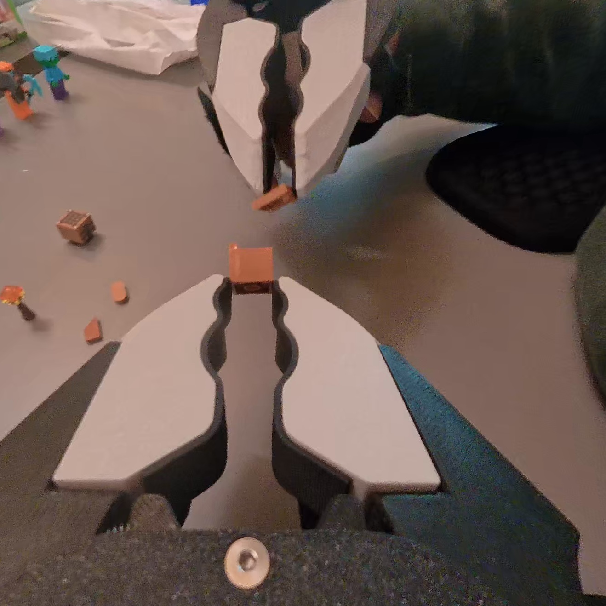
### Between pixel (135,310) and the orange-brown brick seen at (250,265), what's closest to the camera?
The orange-brown brick seen at (250,265).

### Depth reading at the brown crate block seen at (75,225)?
220 mm.

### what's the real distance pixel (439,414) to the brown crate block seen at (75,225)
235 mm.

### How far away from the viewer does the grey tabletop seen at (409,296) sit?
236 mm.

